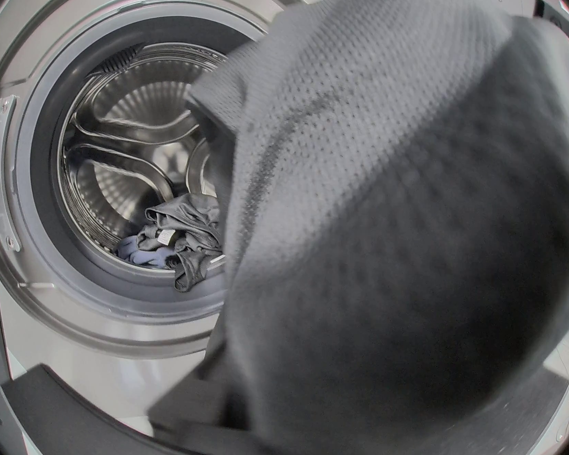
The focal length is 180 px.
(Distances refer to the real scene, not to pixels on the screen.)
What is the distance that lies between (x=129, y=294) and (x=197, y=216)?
0.490ft

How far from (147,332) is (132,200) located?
12.39 inches

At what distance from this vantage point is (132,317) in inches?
5.67

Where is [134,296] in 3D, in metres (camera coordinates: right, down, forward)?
(-0.164, 0.077, 0.151)

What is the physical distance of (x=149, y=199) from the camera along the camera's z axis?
35.1cm

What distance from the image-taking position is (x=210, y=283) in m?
0.226

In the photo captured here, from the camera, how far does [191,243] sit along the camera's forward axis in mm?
256

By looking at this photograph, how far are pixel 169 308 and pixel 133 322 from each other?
0.151ft

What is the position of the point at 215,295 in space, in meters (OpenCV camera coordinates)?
(-0.088, 0.088, 0.213)

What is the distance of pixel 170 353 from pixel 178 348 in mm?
14

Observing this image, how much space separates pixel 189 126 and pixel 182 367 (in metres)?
0.463

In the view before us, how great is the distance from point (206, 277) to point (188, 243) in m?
0.066

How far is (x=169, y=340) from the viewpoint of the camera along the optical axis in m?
0.180

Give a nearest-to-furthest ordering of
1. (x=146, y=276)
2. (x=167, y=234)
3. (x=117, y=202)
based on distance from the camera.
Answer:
(x=146, y=276), (x=167, y=234), (x=117, y=202)

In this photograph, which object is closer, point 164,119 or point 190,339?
point 190,339

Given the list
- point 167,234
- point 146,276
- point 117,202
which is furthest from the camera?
point 117,202

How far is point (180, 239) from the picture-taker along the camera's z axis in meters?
0.257

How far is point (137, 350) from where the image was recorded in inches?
6.08

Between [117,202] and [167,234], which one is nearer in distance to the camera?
[167,234]

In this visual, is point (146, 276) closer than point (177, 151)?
Yes

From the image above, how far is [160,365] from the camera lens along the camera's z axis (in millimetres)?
179

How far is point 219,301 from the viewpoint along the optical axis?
8.47 inches

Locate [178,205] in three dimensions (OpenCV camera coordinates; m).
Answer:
(-0.170, -0.035, 0.258)
